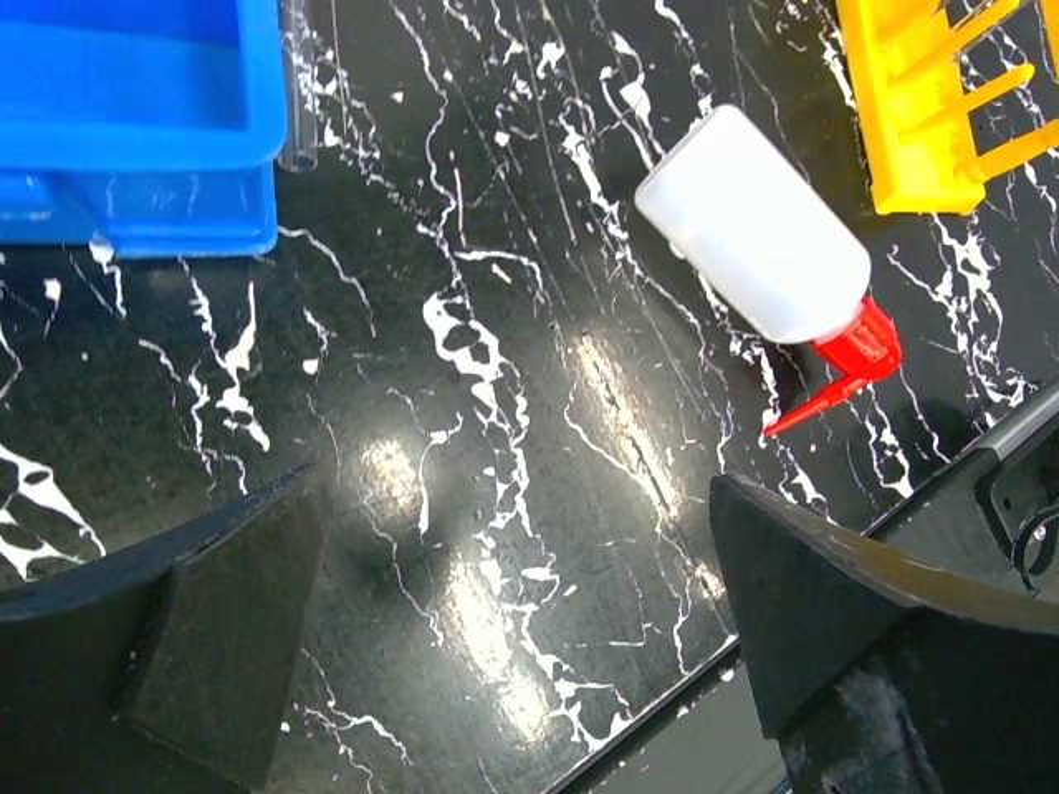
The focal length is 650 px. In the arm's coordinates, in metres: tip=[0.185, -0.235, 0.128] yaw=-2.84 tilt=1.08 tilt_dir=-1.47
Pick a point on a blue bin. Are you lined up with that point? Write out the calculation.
Blue bin: pixel (144, 111)
Going straight down, the gripper lands at: (421, 500)
Offset right in the picture ≈ -0.113 m
Offset up in the picture ≈ 0.143 m
Picture right, in the arm's axes = (cos(yaw), sin(yaw)) = (cos(-2.84), sin(-2.84)) = (-0.955, -0.297)
Picture up, in the arm's axes = (-sin(yaw), cos(yaw)) = (0.297, -0.955)
Move = offset right · picture right + offset up · picture up = -0.113 · (-0.955, -0.297) + 0.143 · (0.297, -0.955) = (0.150, -0.103) m
Target = tip + move = (0.185, -0.235) + (0.150, -0.103) = (0.335, -0.338) m
Distance to move = √(0.150² + (-0.103)²) = 0.182 m
Lined up (within 0.02 m)? 0.182 ≥ 0.02, so no
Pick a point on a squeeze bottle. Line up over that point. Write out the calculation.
Squeeze bottle: pixel (730, 202)
Going straight down, the gripper lands at: (421, 500)
Offset right in the picture ≈ 0.116 m
Offset up in the picture ≈ 0.126 m
Picture right, in the arm's axes = (cos(yaw), sin(yaw)) = (cos(-2.84), sin(-2.84)) = (-0.955, -0.297)
Picture up, in the arm's axes = (-sin(yaw), cos(yaw)) = (0.297, -0.955)
Move = offset right · picture right + offset up · picture up = 0.116 · (-0.955, -0.297) + 0.126 · (0.297, -0.955) = (-0.073, -0.155) m
Target = tip + move = (0.185, -0.235) + (-0.073, -0.155) = (0.112, -0.390) m
Distance to move = √((-0.073)² + (-0.155)²) = 0.171 m
Already lined up (within 0.02 m)? 0.171 ≥ 0.02, so no
